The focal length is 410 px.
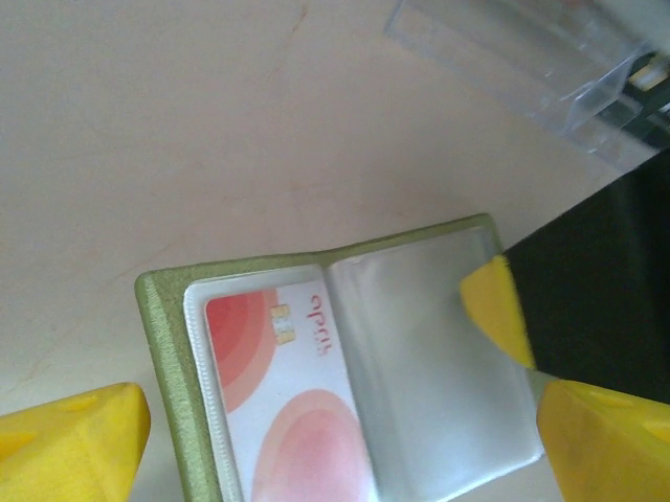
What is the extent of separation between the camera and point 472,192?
184mm

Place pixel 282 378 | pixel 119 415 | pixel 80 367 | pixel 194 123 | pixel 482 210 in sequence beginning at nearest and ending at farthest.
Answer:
pixel 119 415 < pixel 282 378 < pixel 80 367 < pixel 194 123 < pixel 482 210

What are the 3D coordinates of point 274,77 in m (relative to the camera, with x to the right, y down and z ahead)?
(-0.025, -0.072, 0.172)

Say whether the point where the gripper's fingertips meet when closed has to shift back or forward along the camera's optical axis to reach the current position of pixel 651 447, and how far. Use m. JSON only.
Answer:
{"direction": "back", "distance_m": 0.032}

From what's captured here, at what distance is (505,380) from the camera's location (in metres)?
0.175

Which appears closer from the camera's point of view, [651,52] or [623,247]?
[623,247]

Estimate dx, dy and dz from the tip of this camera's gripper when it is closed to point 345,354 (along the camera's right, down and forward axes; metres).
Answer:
(0.003, 0.006, 0.068)

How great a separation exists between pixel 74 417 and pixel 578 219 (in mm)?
120

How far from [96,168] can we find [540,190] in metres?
0.189

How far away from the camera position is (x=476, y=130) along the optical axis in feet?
0.620

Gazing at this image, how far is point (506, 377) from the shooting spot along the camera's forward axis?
17.5 cm

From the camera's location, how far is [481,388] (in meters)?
0.172

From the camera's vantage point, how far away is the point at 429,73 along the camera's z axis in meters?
0.188

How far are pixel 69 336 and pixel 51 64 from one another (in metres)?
0.102

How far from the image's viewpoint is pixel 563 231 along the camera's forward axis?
0.354 ft

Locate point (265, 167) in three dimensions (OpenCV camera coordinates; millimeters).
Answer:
(-28, -33, 166)

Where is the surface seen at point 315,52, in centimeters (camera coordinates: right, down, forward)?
(-0.9, -8.6, 17.7)

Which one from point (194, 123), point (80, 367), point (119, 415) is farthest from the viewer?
point (194, 123)

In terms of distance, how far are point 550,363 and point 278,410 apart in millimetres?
77

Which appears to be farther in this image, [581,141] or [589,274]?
[581,141]

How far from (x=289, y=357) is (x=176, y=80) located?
119 mm

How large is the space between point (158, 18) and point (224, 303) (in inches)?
5.16

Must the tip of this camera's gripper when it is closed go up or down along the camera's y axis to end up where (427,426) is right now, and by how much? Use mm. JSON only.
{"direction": "down", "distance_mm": 37}

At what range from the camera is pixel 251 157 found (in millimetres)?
165

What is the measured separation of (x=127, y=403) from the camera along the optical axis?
3.43 inches

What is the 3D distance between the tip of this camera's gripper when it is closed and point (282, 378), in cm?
2.7

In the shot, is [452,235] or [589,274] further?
[452,235]
